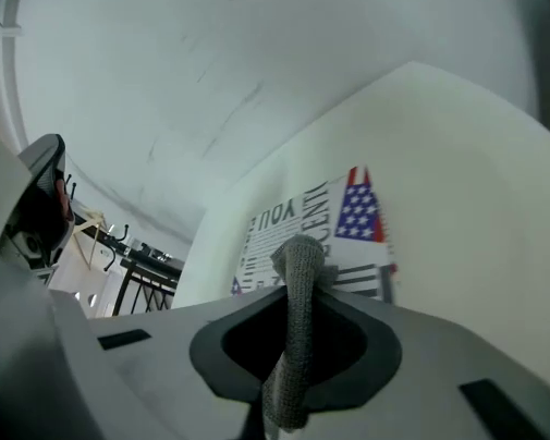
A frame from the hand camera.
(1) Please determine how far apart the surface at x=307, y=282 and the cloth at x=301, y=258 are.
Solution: 1.5 cm
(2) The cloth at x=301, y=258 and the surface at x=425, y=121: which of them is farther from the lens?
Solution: the surface at x=425, y=121
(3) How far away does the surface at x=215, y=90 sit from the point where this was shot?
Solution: 29.5 cm
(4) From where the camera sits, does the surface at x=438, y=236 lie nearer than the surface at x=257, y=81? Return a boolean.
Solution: true
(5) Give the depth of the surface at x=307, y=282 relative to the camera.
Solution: 9.4 cm
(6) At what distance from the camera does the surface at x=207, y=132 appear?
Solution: 37.6 cm
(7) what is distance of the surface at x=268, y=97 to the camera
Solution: 29.4 cm
